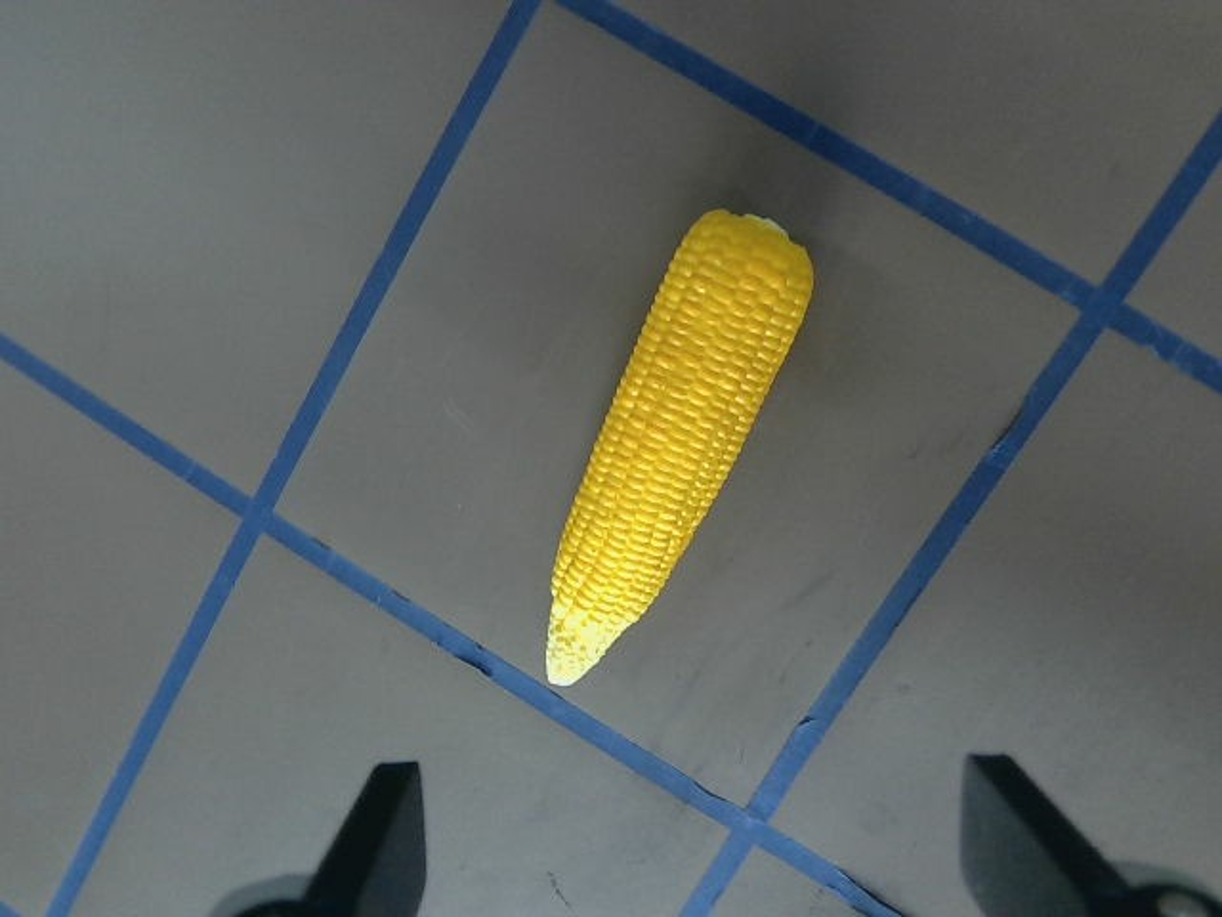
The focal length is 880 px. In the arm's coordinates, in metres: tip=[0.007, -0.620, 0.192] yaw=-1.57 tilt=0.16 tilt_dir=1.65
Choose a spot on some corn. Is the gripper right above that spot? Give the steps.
Corn: at (676, 438)
Where the gripper would land: (727, 551)
Offset right in the picture ≈ -0.015 m
Offset up in the picture ≈ 0.049 m
Picture right, in the arm's axes = (cos(yaw), sin(yaw)) = (cos(-1.57), sin(-1.57)) = (0.001, -1.000)
Picture up, in the arm's axes = (-sin(yaw), cos(yaw)) = (1.000, 0.001)
Move = offset right × picture right + offset up × picture up = -0.015 × (0.001, -1.000) + 0.049 × (1.000, 0.001) = (0.049, 0.015) m
Target = tip + move = (0.007, -0.620) + (0.049, 0.015) = (0.056, -0.605) m
Distance to move = √(0.049² + 0.015²) = 0.051 m
Lined up (within 0.02 m)? 0.051 ≥ 0.02, so no
